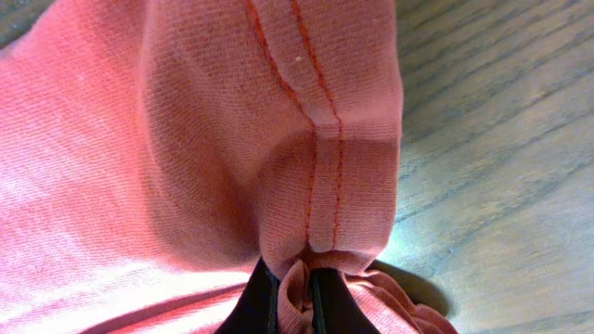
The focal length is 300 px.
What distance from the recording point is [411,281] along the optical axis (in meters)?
0.106

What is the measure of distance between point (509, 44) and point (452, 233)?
57 millimetres

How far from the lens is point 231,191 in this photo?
87mm

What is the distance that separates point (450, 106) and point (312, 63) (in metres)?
0.040

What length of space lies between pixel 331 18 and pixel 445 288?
9.8 cm

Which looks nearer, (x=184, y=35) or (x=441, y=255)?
(x=184, y=35)

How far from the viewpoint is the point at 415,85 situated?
0.079m

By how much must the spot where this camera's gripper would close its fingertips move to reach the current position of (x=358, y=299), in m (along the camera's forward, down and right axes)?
(0.006, 0.010, 0.022)

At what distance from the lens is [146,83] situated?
0.072 m

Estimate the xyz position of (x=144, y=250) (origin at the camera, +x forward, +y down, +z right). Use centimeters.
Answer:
(9.1, 2.6, -4.6)

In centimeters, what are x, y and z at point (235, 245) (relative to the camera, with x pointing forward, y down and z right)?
(9.2, 2.4, -1.8)

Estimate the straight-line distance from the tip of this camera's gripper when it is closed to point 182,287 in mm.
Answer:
39

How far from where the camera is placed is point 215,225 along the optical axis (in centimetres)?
8.8

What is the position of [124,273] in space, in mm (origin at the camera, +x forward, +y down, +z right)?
(96, 34, -54)

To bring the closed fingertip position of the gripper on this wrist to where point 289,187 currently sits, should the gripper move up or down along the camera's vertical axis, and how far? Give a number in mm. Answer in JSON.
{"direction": "up", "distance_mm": 29}

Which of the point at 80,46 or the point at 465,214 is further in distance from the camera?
the point at 465,214

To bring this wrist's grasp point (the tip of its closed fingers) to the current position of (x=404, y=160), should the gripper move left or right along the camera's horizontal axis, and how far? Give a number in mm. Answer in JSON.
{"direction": "right", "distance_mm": 32}

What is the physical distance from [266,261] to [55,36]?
0.254ft

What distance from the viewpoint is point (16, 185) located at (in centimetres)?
8.5

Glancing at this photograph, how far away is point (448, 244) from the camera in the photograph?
0.326ft

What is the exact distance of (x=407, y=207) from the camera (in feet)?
0.307

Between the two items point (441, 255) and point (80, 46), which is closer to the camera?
point (80, 46)

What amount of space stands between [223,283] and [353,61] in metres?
0.081

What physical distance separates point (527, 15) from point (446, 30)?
1.9 centimetres

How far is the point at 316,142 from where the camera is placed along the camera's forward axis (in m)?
0.083
